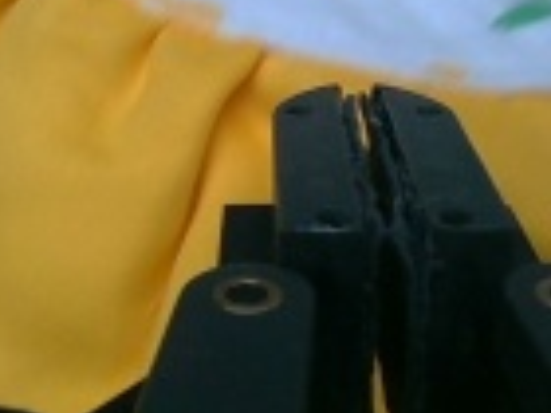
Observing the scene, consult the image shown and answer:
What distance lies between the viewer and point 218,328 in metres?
0.07

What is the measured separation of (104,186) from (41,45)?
1.56 inches

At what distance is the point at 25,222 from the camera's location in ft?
0.41

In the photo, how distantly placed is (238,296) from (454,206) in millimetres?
21

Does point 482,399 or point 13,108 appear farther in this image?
point 13,108

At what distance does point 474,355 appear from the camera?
77 millimetres

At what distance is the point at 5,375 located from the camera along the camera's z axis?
120 millimetres

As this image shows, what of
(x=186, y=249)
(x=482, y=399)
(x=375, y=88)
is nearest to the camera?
(x=482, y=399)

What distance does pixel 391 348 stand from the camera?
0.08 m

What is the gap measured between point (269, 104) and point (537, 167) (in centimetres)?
4.3

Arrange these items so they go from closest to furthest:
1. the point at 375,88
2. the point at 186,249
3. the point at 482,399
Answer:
the point at 482,399
the point at 375,88
the point at 186,249

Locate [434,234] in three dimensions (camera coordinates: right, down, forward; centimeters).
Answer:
(1.4, 0.2, 7.5)

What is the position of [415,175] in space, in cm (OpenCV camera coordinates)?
(1.4, -0.3, 8.3)

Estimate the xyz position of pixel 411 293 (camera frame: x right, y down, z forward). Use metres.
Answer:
(0.012, 0.008, 0.078)

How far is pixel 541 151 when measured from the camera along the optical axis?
0.12 meters

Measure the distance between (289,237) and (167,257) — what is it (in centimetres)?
4.8

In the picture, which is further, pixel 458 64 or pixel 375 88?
pixel 458 64

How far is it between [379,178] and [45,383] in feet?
0.19

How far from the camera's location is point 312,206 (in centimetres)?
8.0

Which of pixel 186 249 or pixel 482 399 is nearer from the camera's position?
pixel 482 399

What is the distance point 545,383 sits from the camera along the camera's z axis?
0.206ft

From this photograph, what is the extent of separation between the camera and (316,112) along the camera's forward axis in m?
0.10

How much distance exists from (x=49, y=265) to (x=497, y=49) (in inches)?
3.13
